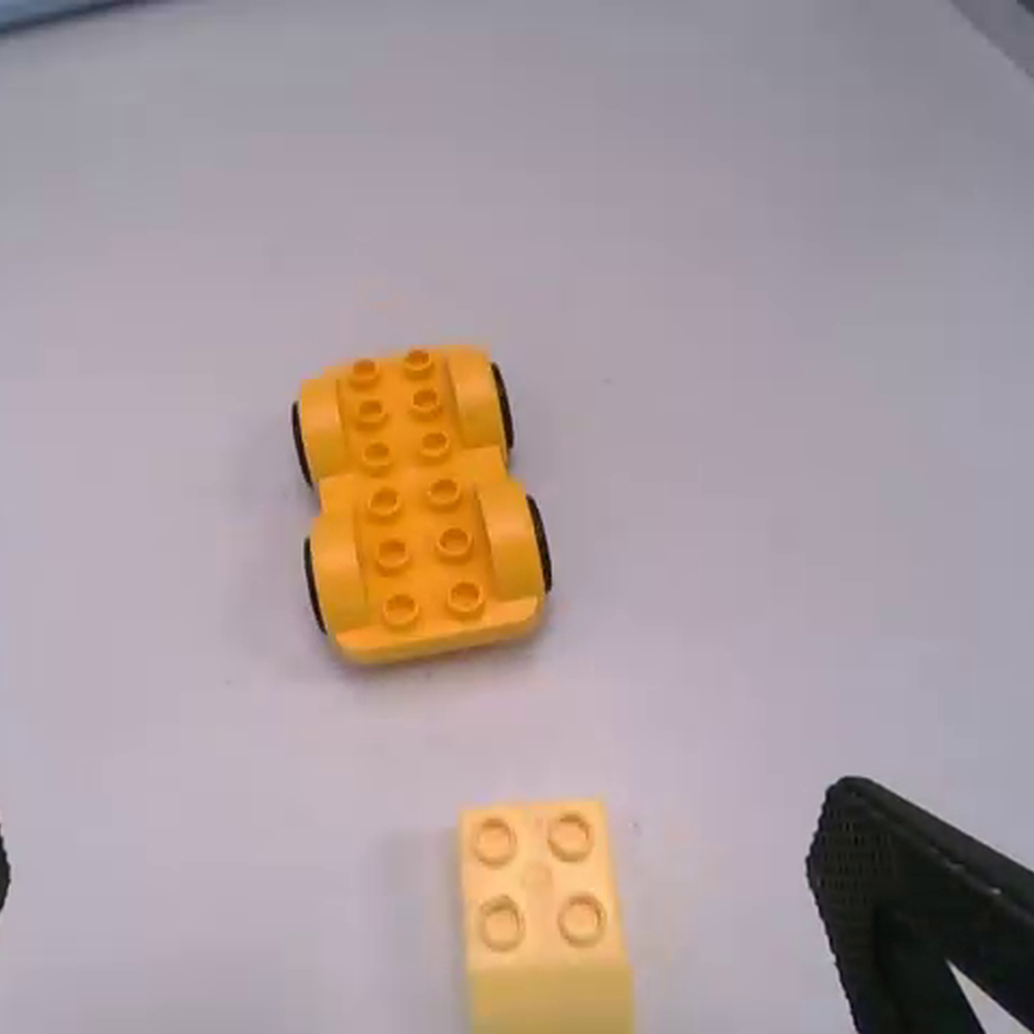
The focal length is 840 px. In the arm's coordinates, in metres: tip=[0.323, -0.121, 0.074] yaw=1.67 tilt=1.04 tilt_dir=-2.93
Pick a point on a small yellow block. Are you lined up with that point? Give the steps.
Small yellow block: pixel (548, 925)
Where the gripper would land, going straight down: (497, 935)
Error right in the image ≈ 0.010 m
Error up in the image ≈ 0.002 m
Image right, in the arm's axes = (cos(yaw), sin(yaw)) = (cos(1.67), sin(1.67)) = (-0.099, 0.995)
Image up, in the arm's axes = (-sin(yaw), cos(yaw)) = (-0.995, -0.099)
Move = error right × image right + error up × image up = 0.010 × (-0.099, 0.995) + 0.002 × (-0.995, -0.099) = (-0.003, 0.010) m
New position = tip + move = (0.323, -0.121) + (-0.003, 0.010) = (0.320, -0.111) m
Distance to move = √((-0.003)² + 0.010²) = 0.010 m
Lined up (within 0.02 m)? 0.010 < 0.02, so yes
